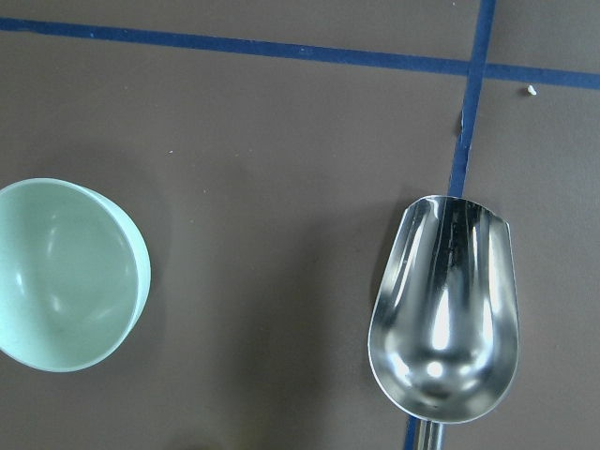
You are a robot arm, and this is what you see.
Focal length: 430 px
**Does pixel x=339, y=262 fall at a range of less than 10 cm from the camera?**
Nope

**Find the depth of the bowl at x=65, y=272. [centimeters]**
It's about 34.8 cm away.

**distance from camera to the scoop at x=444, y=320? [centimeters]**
Looks like 29.7 cm.

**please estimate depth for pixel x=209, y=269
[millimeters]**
I'd say 344 mm.

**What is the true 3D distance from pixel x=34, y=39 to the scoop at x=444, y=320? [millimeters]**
Around 379 mm.

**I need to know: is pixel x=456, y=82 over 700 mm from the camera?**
Nope

